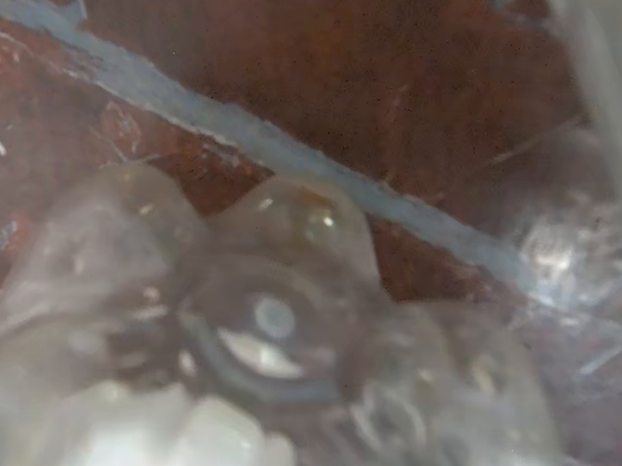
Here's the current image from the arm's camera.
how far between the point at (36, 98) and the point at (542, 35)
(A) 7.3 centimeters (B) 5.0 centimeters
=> (A)
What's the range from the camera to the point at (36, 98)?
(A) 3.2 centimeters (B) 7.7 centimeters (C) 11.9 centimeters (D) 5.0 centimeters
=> (B)
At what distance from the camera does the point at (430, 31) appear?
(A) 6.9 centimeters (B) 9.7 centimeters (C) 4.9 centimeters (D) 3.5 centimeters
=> (A)
